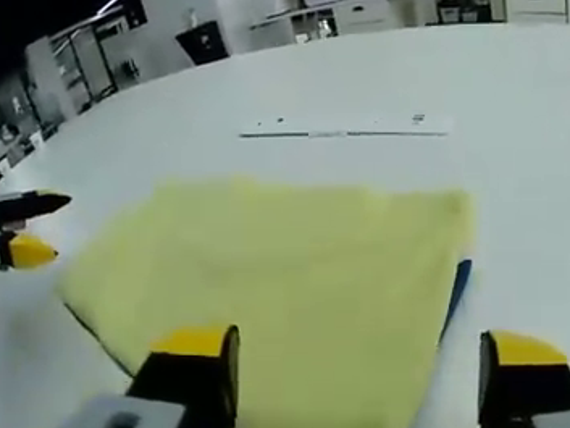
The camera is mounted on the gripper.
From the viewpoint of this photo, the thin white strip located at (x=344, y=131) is 395 mm away.
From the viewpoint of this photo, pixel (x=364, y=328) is 184 mm away.
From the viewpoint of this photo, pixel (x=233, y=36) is 2552 mm away.
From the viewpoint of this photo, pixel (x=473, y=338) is 156 mm away.
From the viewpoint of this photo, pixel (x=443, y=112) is 360 mm away.
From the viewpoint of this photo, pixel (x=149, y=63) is 3142 mm away.
